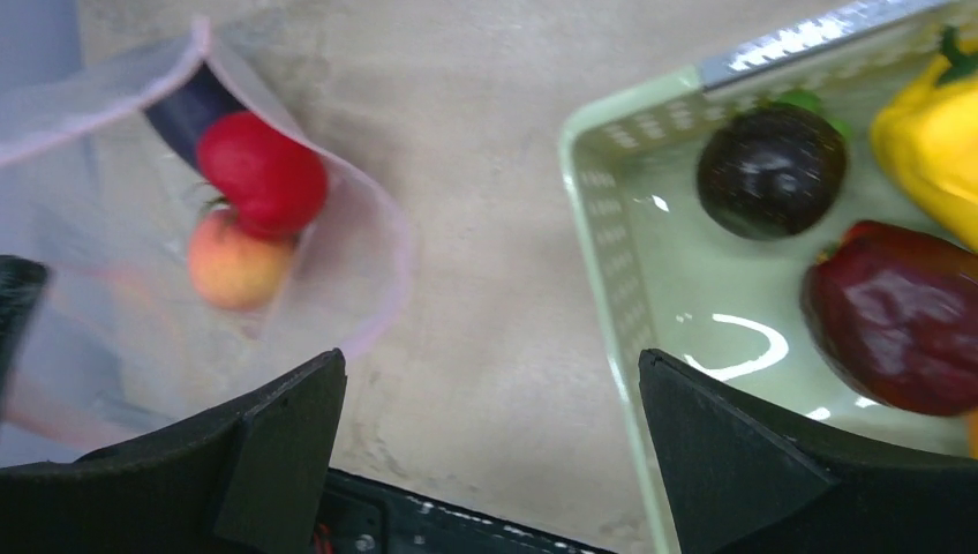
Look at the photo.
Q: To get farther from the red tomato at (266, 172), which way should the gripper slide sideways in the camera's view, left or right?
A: right
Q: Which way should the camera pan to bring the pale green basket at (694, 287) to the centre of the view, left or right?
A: right
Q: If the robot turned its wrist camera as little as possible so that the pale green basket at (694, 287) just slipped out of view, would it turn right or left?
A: left
